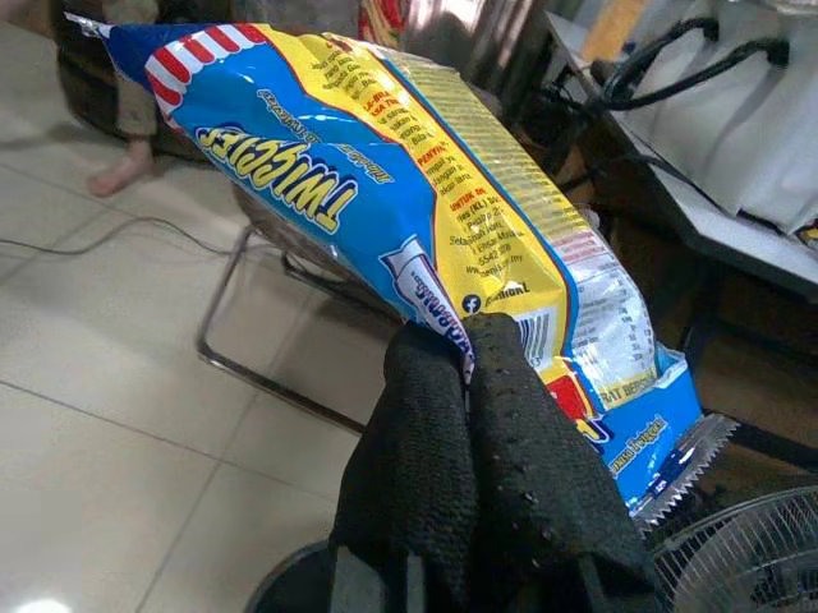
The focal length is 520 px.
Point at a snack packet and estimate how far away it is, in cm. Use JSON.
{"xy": [384, 166], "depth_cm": 10.4}
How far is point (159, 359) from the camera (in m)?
0.958
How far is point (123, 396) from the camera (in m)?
0.888
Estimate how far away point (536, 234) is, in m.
0.121
